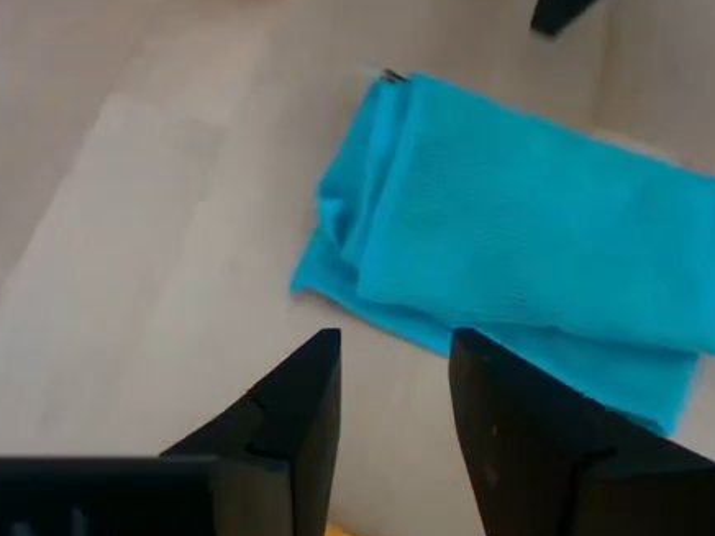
**Camera-wise, pixel [171, 28] or pixel [673, 335], which is closer?**
pixel [673, 335]

**Camera-to-pixel [5, 107] range? (in millimeters)**
~192 millimeters

**How far does the camera sit from pixel [117, 269]? (in millimeters)**
~178 millimeters

**How far off is pixel [404, 279] from pixel [117, 269]? (in millimeters)**
~97 millimeters

**Judging from the image, how far is pixel [5, 107] from pixel [537, 268]? (in millimeters)**
~199 millimeters

**Quick one: depth of pixel [537, 268]? (in millimeters)**
~175 millimeters

**How far does the camera sit from pixel [333, 295]? (in millimeters)**
~183 millimeters

